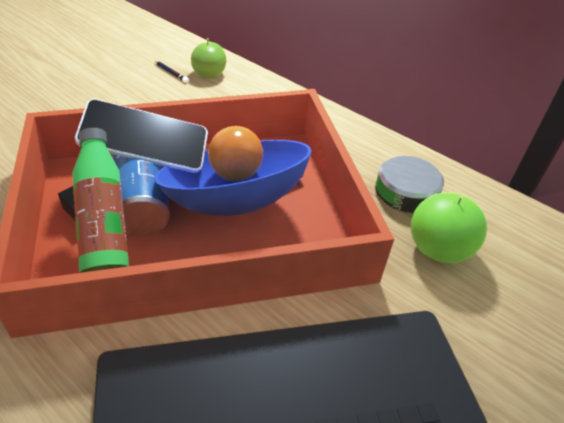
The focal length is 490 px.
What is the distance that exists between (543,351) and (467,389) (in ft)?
0.359

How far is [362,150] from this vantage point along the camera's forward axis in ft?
2.463

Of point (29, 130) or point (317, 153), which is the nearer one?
point (29, 130)

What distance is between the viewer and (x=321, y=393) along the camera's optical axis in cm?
46.1

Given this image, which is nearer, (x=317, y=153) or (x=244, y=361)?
(x=244, y=361)

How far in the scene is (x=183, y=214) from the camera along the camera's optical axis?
0.626m

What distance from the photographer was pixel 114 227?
19.93 inches

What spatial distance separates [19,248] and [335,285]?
346mm

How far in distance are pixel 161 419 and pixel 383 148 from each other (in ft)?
1.645

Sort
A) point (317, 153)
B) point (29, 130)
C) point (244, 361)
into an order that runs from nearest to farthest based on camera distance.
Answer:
point (244, 361) → point (29, 130) → point (317, 153)

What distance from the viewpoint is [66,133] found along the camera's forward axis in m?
0.666

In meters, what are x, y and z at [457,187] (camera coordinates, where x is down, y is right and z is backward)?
(-0.034, 0.244, -0.702)

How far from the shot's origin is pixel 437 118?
2396 mm

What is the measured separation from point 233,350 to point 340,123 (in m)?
0.440

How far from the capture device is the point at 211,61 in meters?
0.835

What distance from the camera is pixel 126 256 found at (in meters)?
0.512

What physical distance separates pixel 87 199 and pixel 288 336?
0.251 m

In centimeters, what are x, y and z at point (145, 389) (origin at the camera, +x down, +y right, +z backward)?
(16.5, -12.6, -45.0)

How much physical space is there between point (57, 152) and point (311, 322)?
1.415 ft

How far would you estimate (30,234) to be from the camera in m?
0.560

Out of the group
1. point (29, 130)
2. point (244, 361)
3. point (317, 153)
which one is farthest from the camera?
point (317, 153)

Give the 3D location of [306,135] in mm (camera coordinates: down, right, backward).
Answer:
(-117, 37, -759)
